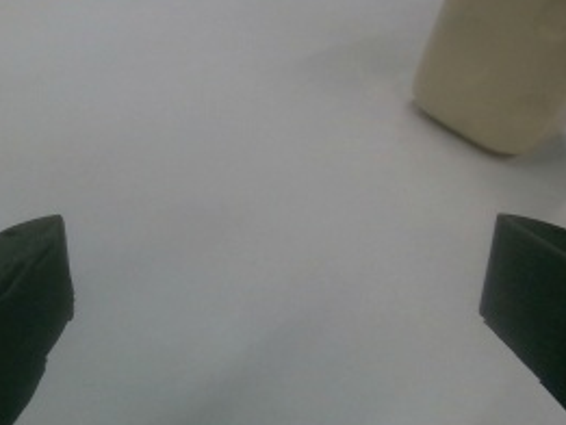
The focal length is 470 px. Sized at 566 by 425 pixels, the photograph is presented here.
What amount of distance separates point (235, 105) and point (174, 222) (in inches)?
4.03

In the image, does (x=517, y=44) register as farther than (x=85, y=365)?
Yes

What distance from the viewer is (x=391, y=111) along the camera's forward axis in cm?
30.2

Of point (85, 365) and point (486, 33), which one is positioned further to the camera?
point (486, 33)

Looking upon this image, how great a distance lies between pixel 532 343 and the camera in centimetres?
8.6

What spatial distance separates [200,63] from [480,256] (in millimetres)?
204

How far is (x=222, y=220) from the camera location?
211mm

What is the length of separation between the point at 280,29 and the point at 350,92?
0.307 feet

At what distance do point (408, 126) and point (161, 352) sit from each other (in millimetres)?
203

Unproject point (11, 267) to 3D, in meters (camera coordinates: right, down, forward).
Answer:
(-0.042, 0.009, 0.068)

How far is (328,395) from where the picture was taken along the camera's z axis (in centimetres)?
16.3

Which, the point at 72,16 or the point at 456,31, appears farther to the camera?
the point at 72,16

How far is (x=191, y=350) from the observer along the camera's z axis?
0.165 meters

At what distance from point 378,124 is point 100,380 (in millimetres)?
210

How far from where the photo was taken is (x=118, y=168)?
0.223 metres

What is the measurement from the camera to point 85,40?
0.306 meters

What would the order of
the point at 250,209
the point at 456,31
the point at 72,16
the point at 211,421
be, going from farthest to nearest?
1. the point at 72,16
2. the point at 456,31
3. the point at 250,209
4. the point at 211,421

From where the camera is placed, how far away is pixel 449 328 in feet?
0.632

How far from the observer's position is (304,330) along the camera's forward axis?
17.9cm

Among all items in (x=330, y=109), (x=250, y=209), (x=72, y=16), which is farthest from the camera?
(x=72, y=16)

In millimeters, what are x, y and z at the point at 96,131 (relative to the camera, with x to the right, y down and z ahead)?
(-99, -43, 240)

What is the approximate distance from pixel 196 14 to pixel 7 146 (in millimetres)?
198

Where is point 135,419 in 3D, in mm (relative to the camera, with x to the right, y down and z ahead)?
(-47, 66, 145)
